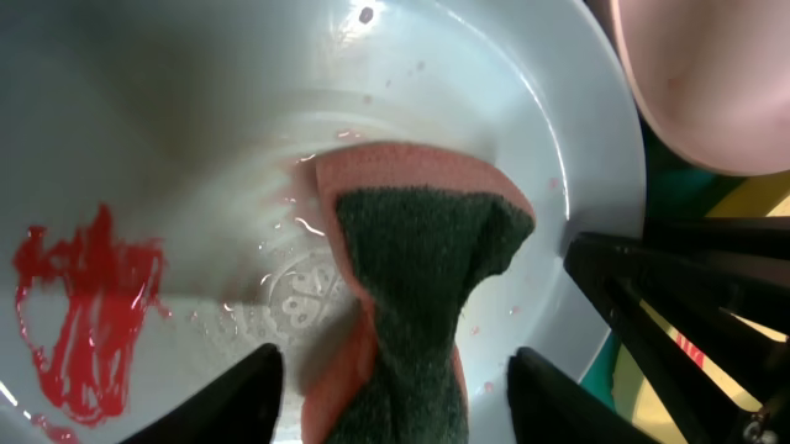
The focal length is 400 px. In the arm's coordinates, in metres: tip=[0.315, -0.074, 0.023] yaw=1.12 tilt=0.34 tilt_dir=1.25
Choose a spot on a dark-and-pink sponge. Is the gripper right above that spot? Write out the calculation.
Dark-and-pink sponge: at (420, 271)
Going straight down, the gripper lands at: (392, 364)
Error right in the picture: about 0.005 m
Error up in the picture: about 0.026 m
Picture right, in the arm's axes = (cos(yaw), sin(yaw)) = (cos(1.12), sin(1.12)) = (0.436, 0.900)
Picture up, in the arm's axes = (-sin(yaw), cos(yaw)) = (-0.900, 0.436)
Move = error right * picture right + error up * picture up = 0.005 * (0.436, 0.900) + 0.026 * (-0.900, 0.436) = (-0.021, 0.016) m
Goal = tip + move = (0.315, -0.074) + (-0.021, 0.016) = (0.294, -0.058) m
Length of the move = sqrt((-0.021)^2 + 0.016^2) = 0.026 m
Lined up (within 0.02 m)? 0.026 >= 0.02, so no
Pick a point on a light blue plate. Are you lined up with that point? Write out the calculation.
Light blue plate: at (185, 147)
Going straight down, the gripper lands at: (392, 364)
Error right in the picture: about -0.039 m
Error up in the picture: about 0.049 m
Picture right, in the arm's axes = (cos(yaw), sin(yaw)) = (cos(1.12), sin(1.12)) = (0.436, 0.900)
Picture up, in the arm's axes = (-sin(yaw), cos(yaw)) = (-0.900, 0.436)
Move = error right * picture right + error up * picture up = -0.039 * (0.436, 0.900) + 0.049 * (-0.900, 0.436) = (-0.061, -0.014) m
Goal = tip + move = (0.315, -0.074) + (-0.061, -0.014) = (0.254, -0.088) m
Length of the move = sqrt((-0.061)^2 + (-0.014)^2) = 0.063 m
Lined up (within 0.02 m)? 0.063 >= 0.02, so no
